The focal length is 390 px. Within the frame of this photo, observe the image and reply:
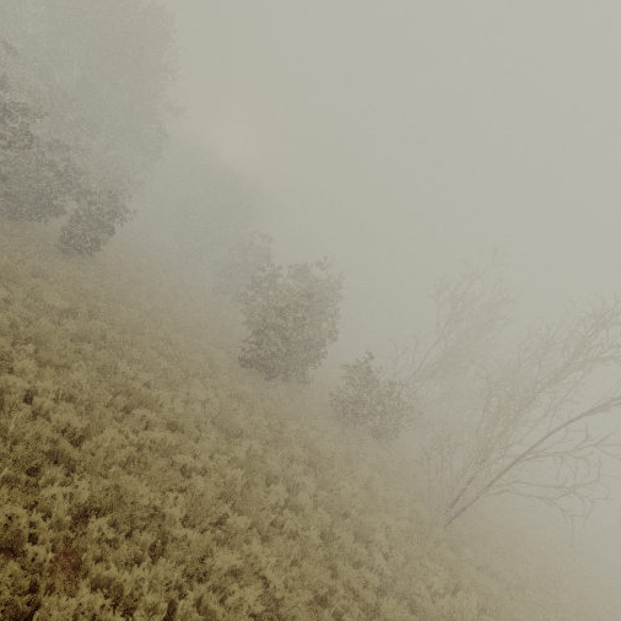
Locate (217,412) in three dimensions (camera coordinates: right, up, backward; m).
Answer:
(-2.86, -3.19, -11.82)

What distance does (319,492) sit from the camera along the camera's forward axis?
1098 cm

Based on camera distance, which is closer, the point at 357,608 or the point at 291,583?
the point at 291,583

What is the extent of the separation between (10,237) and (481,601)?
21985 millimetres

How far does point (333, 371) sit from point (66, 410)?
97.3 feet

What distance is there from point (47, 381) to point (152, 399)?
2540mm

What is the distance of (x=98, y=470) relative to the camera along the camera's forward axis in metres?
6.56

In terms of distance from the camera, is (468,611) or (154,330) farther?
(154,330)

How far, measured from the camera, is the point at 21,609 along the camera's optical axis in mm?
3949

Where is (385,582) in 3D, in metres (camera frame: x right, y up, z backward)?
(1.77, -6.45, -9.00)

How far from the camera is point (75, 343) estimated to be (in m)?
11.1

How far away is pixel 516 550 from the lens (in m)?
16.3

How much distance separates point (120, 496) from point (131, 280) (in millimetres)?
18783

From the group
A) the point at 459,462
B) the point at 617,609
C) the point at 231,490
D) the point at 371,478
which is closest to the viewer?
the point at 231,490

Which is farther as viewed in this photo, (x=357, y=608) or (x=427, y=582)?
(x=427, y=582)

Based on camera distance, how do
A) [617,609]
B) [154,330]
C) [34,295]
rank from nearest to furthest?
[34,295]
[154,330]
[617,609]

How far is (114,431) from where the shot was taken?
25.9 feet

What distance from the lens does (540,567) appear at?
16420 millimetres

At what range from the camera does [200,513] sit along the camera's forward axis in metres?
7.24

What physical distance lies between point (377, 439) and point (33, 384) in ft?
57.7

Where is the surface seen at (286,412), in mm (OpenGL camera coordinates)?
(-1014, -4306, -16065)

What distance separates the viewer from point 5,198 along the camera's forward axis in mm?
19755
